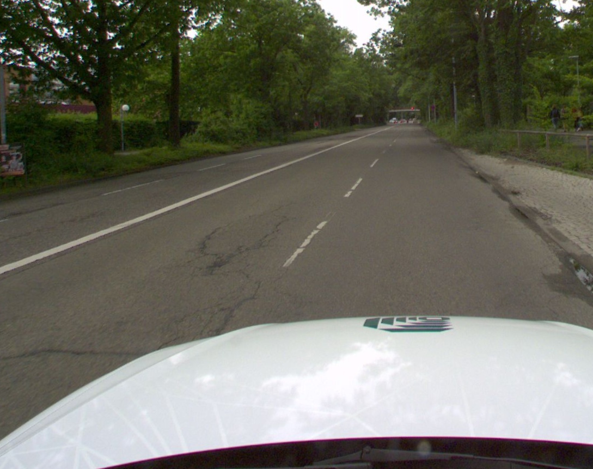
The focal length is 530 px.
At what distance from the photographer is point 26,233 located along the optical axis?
8832 mm

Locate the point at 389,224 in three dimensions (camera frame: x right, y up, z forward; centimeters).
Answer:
(131, 12, 739)

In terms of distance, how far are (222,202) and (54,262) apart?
406 cm

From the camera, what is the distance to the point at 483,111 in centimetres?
2118

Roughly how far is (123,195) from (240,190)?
2940 millimetres

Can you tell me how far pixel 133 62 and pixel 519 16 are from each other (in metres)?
16.0

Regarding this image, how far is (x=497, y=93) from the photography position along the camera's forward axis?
22.1 meters

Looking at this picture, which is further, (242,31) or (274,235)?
(242,31)

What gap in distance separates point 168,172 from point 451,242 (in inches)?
587

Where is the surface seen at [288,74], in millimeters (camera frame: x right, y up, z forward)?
(-668, 13966, 46480)

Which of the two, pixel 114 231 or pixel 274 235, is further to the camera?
pixel 114 231

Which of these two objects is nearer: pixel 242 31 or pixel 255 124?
pixel 255 124

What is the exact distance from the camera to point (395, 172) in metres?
13.9

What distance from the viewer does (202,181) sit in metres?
14.7

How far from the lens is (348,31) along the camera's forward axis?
5280cm

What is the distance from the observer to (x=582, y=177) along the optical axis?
10253 mm

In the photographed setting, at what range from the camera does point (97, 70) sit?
22.0m

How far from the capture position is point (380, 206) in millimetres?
8864

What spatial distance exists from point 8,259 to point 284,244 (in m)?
3.18

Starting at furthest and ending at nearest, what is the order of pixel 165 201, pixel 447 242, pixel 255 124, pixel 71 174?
pixel 255 124
pixel 71 174
pixel 165 201
pixel 447 242

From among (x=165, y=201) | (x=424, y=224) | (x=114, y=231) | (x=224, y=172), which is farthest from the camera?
(x=224, y=172)

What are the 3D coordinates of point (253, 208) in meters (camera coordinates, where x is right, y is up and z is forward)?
(-0.68, 0.47, 9.52)

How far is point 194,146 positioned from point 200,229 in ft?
69.6
